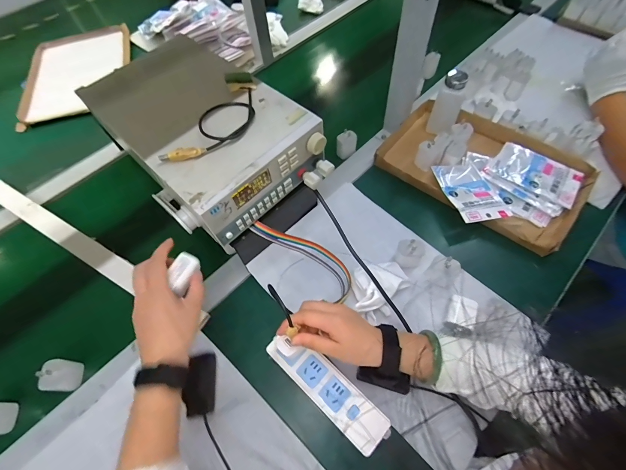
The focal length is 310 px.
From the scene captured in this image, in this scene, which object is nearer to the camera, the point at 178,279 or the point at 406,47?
the point at 178,279

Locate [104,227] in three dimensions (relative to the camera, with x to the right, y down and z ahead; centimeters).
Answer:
(-40.5, -1.4, 59.6)

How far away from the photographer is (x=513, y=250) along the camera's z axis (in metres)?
0.554

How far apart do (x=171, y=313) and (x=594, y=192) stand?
721mm

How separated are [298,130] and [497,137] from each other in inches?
18.56

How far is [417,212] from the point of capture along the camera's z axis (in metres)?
0.649

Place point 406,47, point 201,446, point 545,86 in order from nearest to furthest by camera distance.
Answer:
point 201,446
point 406,47
point 545,86

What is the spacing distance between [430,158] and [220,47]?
0.633 metres

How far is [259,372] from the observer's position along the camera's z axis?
462 millimetres

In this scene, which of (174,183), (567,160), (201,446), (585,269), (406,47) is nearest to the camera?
(201,446)

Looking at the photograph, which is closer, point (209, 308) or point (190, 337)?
point (190, 337)

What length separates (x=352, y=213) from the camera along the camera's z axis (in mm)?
588

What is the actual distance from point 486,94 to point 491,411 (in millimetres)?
661

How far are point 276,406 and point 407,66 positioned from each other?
0.602 m

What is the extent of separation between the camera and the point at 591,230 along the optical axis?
550 millimetres

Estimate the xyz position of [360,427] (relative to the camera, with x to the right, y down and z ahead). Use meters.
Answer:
(0.062, 0.251, 0.400)

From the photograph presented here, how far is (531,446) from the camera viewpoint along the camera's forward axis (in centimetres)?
37.5

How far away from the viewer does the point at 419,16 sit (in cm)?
47.9

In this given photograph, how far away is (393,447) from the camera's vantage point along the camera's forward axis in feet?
1.328

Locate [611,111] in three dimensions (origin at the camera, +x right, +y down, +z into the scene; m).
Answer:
(0.586, -0.243, 0.603)

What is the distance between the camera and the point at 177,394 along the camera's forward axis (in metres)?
0.327

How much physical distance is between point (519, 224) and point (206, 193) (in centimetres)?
51.6

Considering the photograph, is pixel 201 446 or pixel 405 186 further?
pixel 405 186
